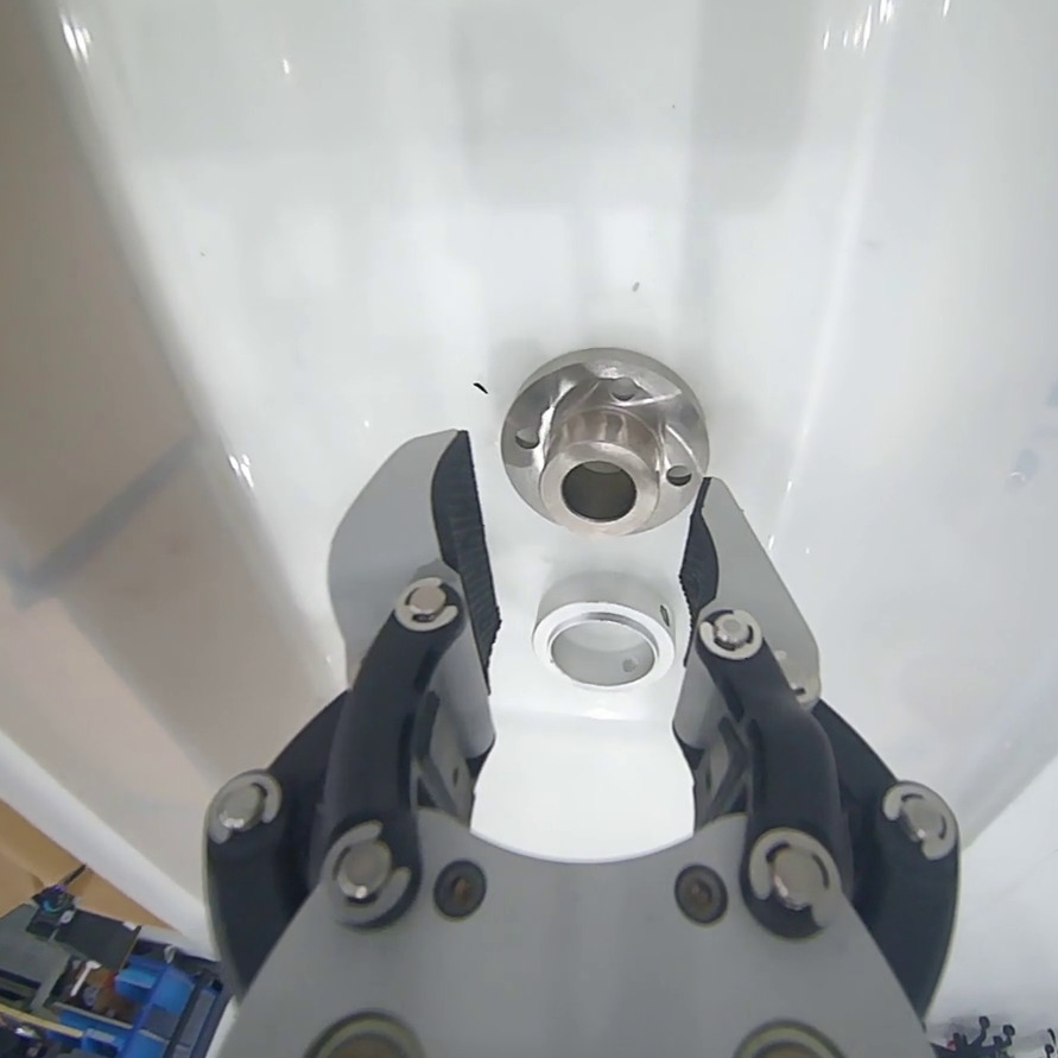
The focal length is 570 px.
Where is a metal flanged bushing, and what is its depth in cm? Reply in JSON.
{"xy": [606, 445], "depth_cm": 13.5}
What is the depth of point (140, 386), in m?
0.153
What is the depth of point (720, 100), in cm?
11.2
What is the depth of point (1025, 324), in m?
0.129
